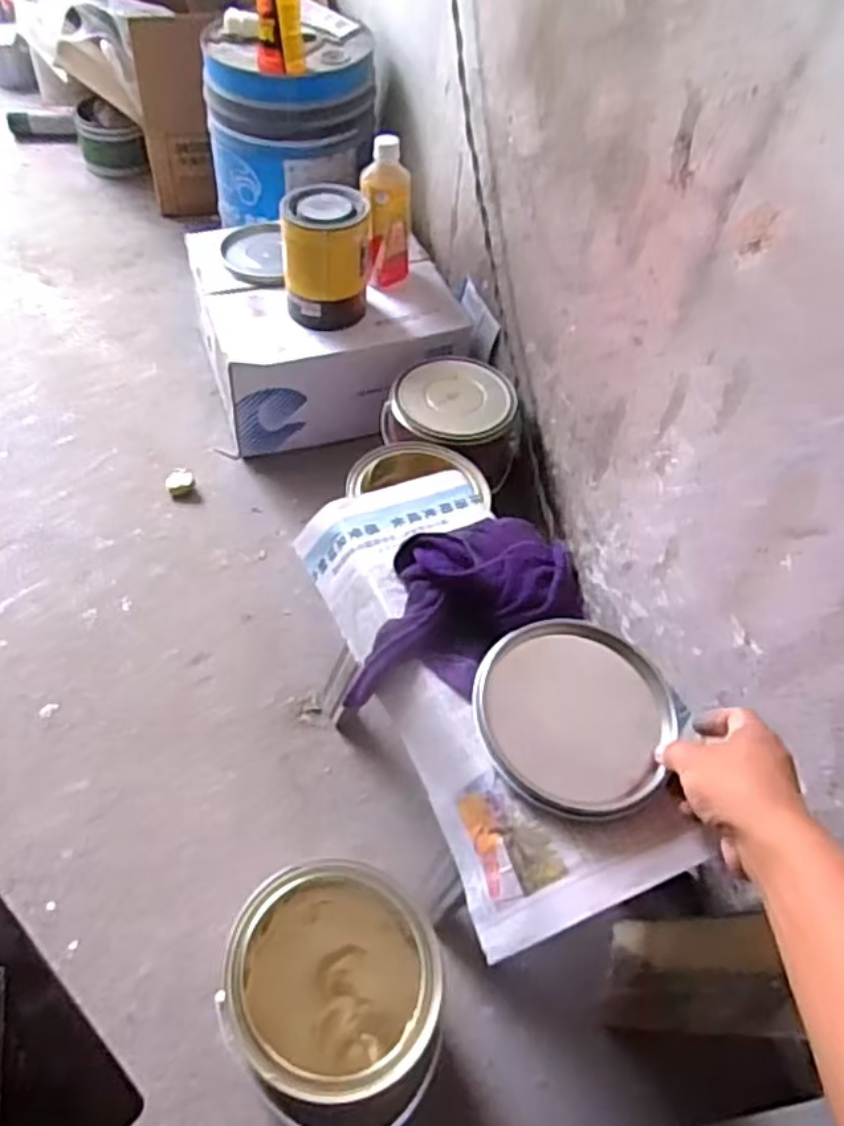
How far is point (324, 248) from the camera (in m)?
0.951
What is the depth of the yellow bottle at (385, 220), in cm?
103.5
